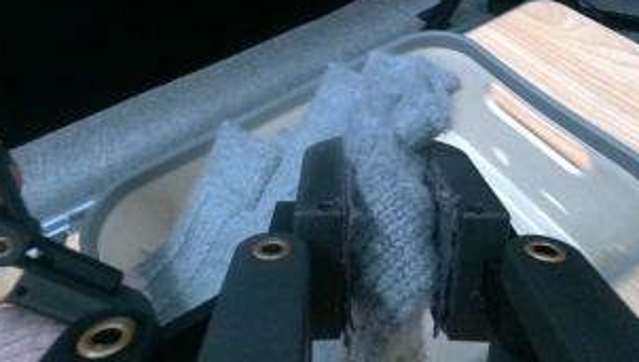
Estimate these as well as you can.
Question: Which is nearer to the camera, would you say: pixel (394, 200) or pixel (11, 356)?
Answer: pixel (394, 200)

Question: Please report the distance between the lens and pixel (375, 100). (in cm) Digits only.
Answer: 10.4

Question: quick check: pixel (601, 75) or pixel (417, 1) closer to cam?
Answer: pixel (601, 75)

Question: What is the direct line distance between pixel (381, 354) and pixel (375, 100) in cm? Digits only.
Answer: 5.3

